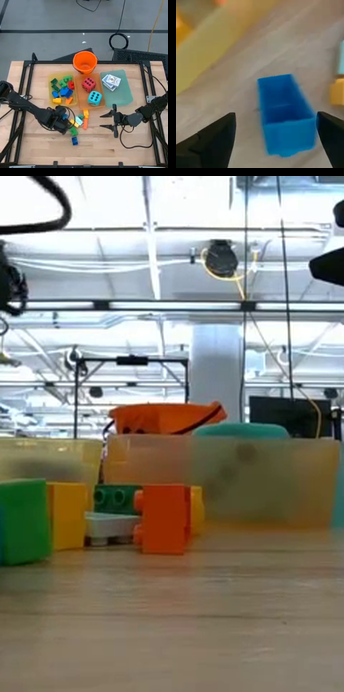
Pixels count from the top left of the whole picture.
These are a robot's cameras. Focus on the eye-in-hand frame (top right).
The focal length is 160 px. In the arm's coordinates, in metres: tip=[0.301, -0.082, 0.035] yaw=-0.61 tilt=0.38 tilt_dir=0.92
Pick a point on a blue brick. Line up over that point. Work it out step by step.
Blue brick: pixel (285, 113)
Where the gripper would land: (271, 111)
Gap right in the image ~ 0.012 m
Gap up in the image ~ -0.001 m
Image right, in the arm's axes = (cos(yaw), sin(yaw)) = (cos(-0.61), sin(-0.61)) = (0.820, -0.573)
Image up, in the arm's axes = (-sin(yaw), cos(yaw)) = (0.573, 0.820)
Move = gap right * image right + gap up * image up = 0.012 * (0.820, -0.573) + (-0.001) * (0.573, 0.820) = (0.009, -0.008) m
Target = tip + move = (0.301, -0.082) + (0.009, -0.008) = (0.310, -0.090) m
Distance to move = sqrt(0.009**2 + (-0.008)**2) = 0.012 m
Lined up before moving (within 0.02 m)? 0.012 < 0.02, so yes
